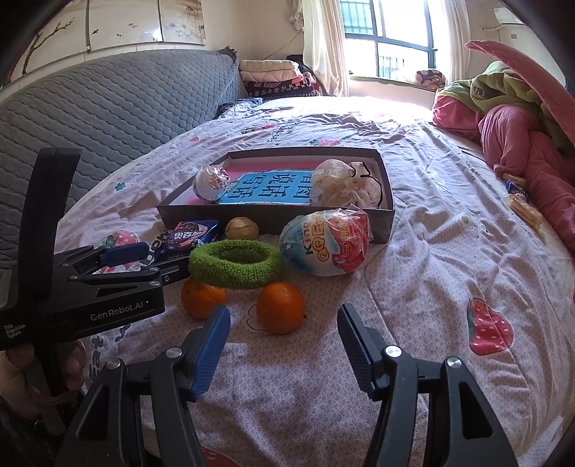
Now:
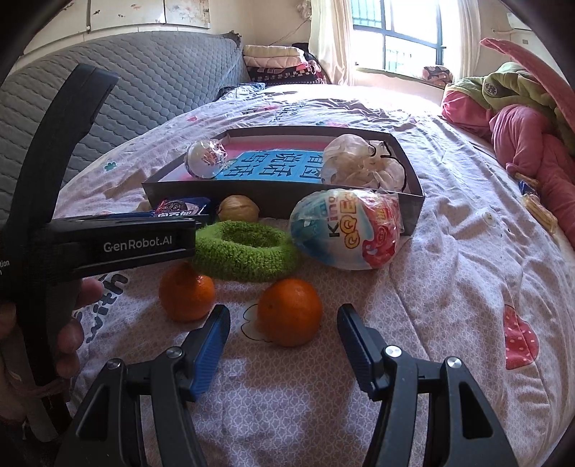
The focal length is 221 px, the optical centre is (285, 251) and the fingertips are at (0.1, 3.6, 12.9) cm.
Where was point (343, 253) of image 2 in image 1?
[319, 264]
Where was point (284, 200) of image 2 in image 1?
[280, 219]
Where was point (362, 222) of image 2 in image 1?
[329, 240]
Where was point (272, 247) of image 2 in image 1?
[257, 263]
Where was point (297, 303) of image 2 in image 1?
[282, 301]
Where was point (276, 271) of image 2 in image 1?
[257, 280]
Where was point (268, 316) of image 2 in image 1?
[262, 312]
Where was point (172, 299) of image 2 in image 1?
[191, 301]
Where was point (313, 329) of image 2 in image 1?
[298, 320]
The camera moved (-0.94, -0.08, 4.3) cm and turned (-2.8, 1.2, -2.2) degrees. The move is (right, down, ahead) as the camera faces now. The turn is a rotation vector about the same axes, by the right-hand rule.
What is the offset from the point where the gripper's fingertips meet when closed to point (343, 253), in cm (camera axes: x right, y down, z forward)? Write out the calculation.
Same point in image 1: (319, 264)
Lens distortion: small
With the camera's turn undone = (319, 264) rotated by (2.8, -1.2, 2.2) degrees = (314, 254)
Shift in x = 314 − 343 = -29 px
Pixels from centre = 314 − 285 = 29 px
Depth = (focal length × move right − pixels from centre × move ahead) ÷ shift = (221 × (-0.94) − 29 × 4.3) ÷ (-29) = (-207.74 − 124.7) ÷ (-29) = -332.44 ÷ (-29) = 11.5 cm
Right of the camera = (x − centre x) × depth ÷ focal length = (343 − 285) × 11.5 ÷ 221 = 3.0 cm
Down from the camera = (y − centre y) × depth ÷ focal length = (253 − 251) × 11.5 ÷ 221 = 0.1 cm
Offset = (right, down, depth) − fingertips = (3.0, 0.1, 11.5) − (0.1, 3.6, 12.9) = (2.9, -3.5, -1.4) cm
Between the fingers? no
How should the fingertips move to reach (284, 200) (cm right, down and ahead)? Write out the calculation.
Same point in image 1: (280, 219)
Lens distortion: small
With the camera's turn undone = (280, 219) rotated by (2.8, -1.2, 2.2) degrees = (277, 208)
Shift in y = 208 − 200 = 8 px, too small to triangulate
Depth by eye ≈ 18.4 cm
Right of the camera = (x − centre x) × depth ÷ focal length = (284 − 285) × 18.4 ÷ 221 = -0.1 cm
Down from the camera = (y − centre y) × depth ÷ focal length = (200 − 251) × 18.4 ÷ 221 = -4.2 cm
Offset = (right, down, depth) − fingertips = (-0.1, -4.2, 18.4) − (0.1, 3.6, 12.9) = (-0.2, -7.8, 5.5) cm
Between the fingers? no
